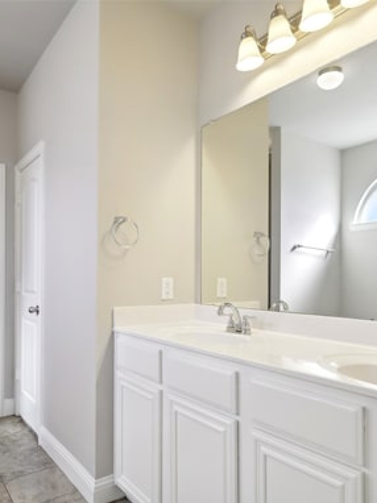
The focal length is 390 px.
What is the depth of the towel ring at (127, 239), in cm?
200.8
